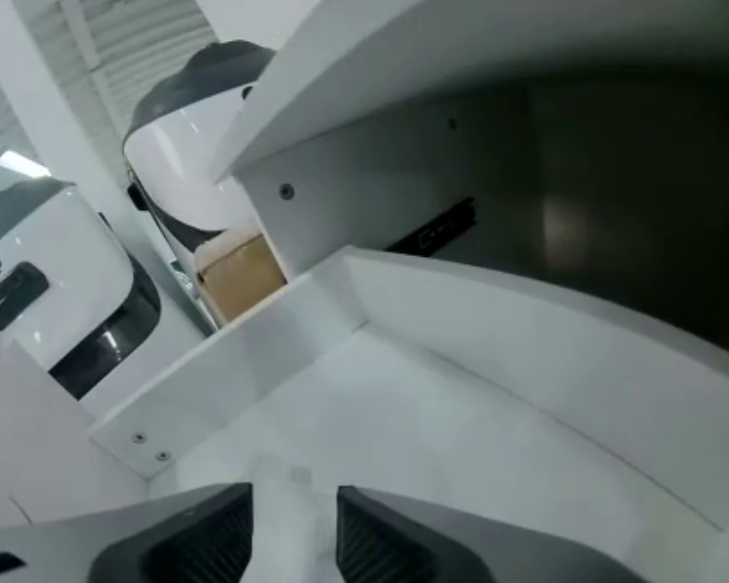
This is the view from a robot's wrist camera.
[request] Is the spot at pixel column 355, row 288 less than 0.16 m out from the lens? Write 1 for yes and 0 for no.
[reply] 0
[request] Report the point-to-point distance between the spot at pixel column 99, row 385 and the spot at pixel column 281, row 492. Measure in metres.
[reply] 0.571 m
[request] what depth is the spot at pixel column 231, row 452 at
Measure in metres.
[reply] 0.184 m
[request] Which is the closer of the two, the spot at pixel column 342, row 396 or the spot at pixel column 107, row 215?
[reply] the spot at pixel column 342, row 396
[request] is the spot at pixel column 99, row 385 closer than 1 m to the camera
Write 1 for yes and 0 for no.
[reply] 1
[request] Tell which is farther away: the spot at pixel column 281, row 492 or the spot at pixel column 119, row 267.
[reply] the spot at pixel column 119, row 267
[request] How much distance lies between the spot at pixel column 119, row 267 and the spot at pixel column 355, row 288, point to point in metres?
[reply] 0.592 m
